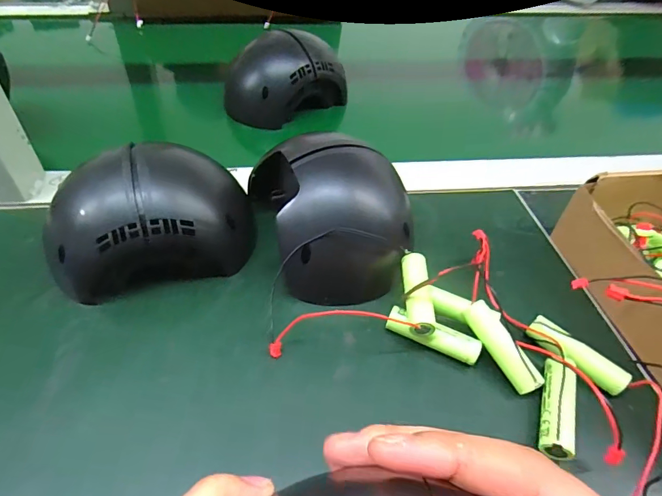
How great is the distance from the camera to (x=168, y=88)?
0.698 m

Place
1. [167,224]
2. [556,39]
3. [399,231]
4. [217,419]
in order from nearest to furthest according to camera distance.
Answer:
[217,419] < [167,224] < [399,231] < [556,39]

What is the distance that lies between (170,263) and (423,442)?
7.01 inches

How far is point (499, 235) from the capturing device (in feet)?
1.009

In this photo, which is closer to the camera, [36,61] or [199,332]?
[199,332]

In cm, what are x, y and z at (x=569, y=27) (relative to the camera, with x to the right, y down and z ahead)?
(41.5, -38.6, 76.4)

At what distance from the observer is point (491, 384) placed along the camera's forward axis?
22.5cm

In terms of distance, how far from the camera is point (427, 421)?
21.1 cm

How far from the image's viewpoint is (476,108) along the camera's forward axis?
961 mm

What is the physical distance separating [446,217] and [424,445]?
0.719 ft

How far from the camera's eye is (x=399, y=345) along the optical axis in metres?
0.239

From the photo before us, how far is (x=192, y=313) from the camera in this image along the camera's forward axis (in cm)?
23.8

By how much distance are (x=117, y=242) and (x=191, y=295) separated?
0.175 ft

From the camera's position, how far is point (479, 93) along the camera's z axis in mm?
944

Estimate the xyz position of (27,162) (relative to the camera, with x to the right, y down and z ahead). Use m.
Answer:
(-0.231, -0.065, 0.297)

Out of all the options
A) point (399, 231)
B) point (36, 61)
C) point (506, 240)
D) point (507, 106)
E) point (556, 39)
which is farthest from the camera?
point (507, 106)

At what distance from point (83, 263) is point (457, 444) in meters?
0.210

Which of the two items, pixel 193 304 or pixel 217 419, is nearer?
pixel 217 419

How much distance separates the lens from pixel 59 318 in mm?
233

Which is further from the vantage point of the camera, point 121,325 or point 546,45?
point 546,45

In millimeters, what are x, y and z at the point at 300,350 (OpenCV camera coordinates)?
(-17, 57, 230)

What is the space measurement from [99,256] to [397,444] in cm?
18.6

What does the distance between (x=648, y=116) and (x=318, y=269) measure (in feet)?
3.126
